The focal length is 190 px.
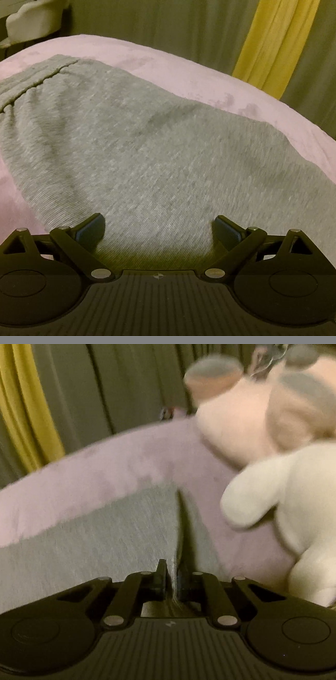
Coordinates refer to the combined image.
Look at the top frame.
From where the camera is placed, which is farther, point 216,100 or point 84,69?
point 216,100

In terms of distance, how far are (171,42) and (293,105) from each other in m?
0.812

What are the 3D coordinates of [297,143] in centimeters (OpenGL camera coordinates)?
(24.3, 4.7, -30.1)

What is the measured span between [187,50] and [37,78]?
102.9cm

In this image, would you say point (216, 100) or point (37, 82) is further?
point (216, 100)

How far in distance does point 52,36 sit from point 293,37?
162.8cm

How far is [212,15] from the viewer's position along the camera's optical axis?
30.64 inches

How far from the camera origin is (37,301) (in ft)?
0.122

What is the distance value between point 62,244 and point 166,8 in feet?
3.956

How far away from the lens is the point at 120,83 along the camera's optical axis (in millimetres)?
206

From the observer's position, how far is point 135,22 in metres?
0.930

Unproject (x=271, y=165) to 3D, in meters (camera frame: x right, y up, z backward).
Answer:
(0.119, 0.004, -0.199)

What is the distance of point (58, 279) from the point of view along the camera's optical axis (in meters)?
0.050

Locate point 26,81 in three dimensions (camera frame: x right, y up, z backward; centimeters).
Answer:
(-16.1, 10.2, -16.1)

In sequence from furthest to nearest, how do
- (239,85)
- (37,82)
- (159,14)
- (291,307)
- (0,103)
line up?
(159,14) > (239,85) > (37,82) > (0,103) > (291,307)

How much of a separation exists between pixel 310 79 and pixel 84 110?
117.6 centimetres

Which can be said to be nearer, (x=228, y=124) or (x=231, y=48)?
(x=228, y=124)

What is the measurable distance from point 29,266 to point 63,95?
0.175 m

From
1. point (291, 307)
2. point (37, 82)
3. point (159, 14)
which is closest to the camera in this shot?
point (291, 307)

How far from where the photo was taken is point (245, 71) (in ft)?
3.089

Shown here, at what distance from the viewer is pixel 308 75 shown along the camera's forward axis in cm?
77.6

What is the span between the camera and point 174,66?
0.375 m

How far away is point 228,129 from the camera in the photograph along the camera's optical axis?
0.219 m
